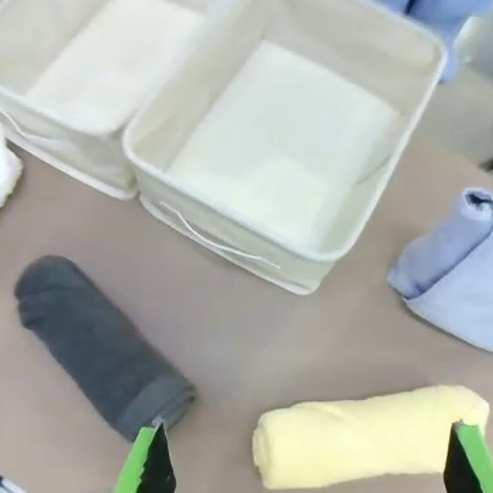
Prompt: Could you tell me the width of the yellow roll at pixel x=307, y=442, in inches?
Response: About 3.0 in across.

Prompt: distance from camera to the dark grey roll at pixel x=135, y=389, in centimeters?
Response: Estimated at 43.1 cm.

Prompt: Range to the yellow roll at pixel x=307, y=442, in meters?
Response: The yellow roll at pixel x=307, y=442 sits about 0.450 m away.

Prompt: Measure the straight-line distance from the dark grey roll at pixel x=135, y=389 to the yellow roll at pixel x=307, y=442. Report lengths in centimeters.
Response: About 16.1 cm, straight-line.

